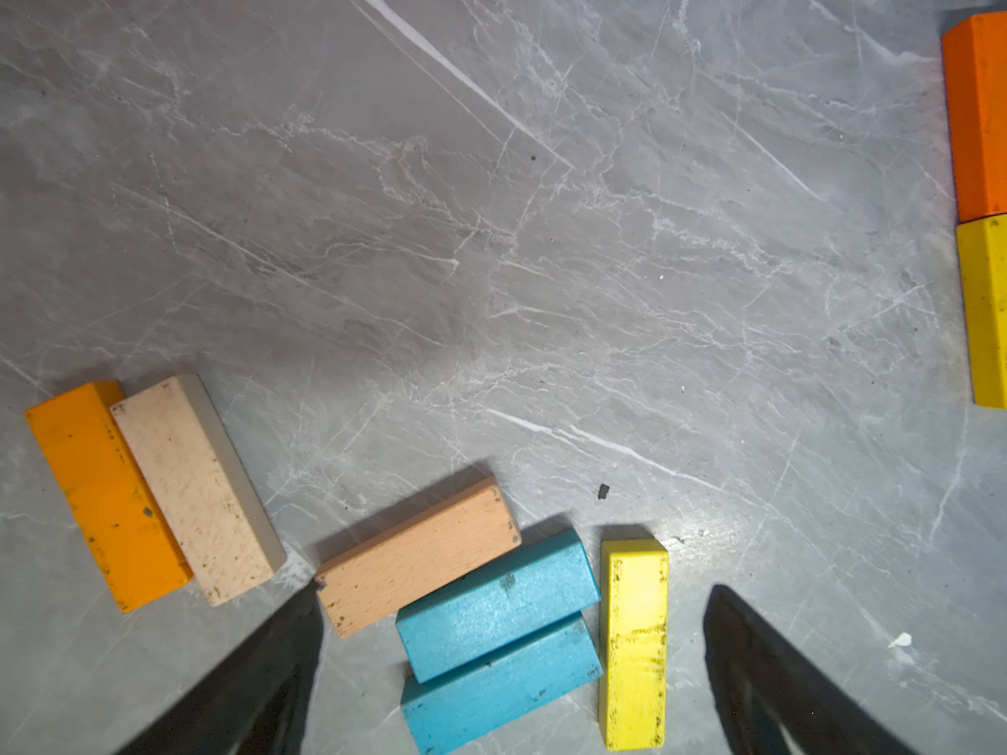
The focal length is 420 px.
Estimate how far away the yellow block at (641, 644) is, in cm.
20.4
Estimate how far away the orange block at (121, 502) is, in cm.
16.1
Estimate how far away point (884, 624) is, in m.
0.226
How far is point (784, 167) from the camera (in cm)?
21.0
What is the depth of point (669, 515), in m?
0.212
